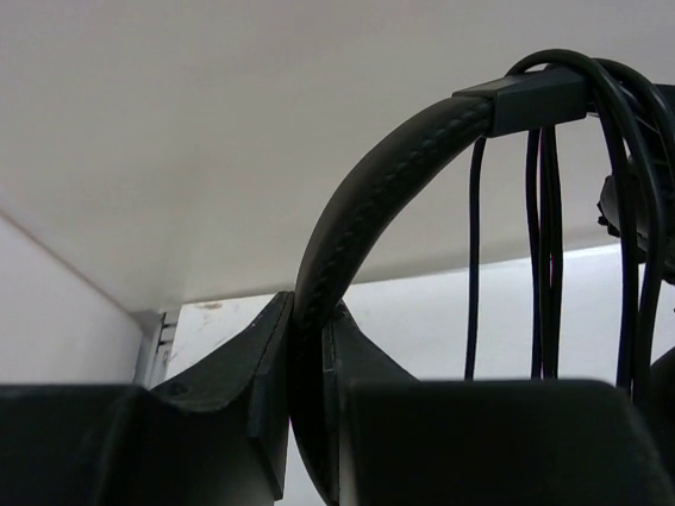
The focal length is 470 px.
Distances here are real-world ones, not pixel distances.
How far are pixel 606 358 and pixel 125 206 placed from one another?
58.8cm

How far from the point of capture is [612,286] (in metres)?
0.57

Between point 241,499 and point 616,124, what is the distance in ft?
0.37

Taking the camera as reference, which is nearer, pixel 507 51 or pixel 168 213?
pixel 507 51

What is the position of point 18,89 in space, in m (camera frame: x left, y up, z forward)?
(0.294, 0.150, 0.422)

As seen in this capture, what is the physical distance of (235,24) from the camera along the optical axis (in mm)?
371

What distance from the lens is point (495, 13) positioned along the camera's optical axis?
1.194 feet

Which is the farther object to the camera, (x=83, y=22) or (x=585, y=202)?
(x=585, y=202)

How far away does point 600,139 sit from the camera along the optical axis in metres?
0.47

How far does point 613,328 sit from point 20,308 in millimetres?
728

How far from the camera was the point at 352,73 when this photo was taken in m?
0.41

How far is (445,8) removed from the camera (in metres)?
0.36

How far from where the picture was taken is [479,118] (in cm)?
11.0

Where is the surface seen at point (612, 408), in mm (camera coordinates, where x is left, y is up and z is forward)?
(-20, -11, 33)

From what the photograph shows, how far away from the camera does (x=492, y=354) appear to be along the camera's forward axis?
56.6 cm

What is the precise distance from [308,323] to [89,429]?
7.9 centimetres

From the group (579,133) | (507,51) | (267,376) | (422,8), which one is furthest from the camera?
(579,133)

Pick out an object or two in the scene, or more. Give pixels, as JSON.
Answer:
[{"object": "thin black cord", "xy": [543, 257]}]
